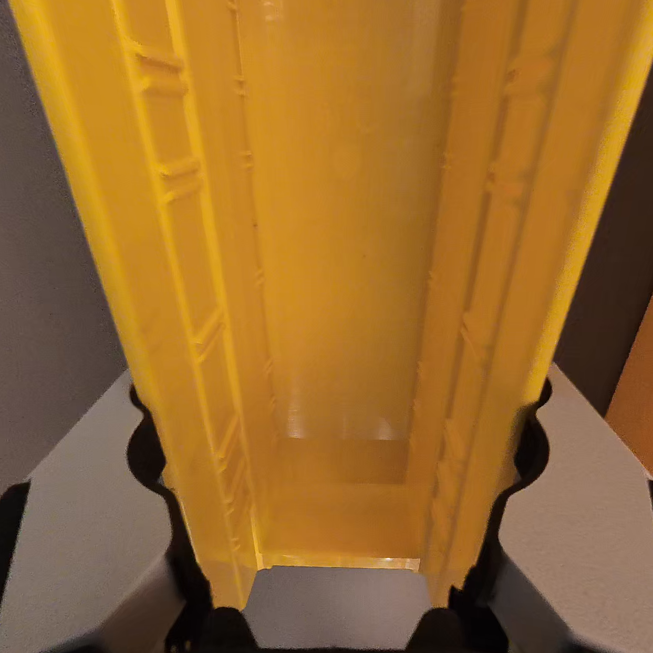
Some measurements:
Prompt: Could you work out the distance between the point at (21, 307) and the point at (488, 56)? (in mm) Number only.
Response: 223

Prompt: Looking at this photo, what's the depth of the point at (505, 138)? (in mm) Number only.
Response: 120

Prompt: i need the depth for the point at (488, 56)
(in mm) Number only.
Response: 135

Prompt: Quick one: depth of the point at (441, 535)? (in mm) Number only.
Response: 168

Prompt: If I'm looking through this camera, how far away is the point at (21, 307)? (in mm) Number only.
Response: 216

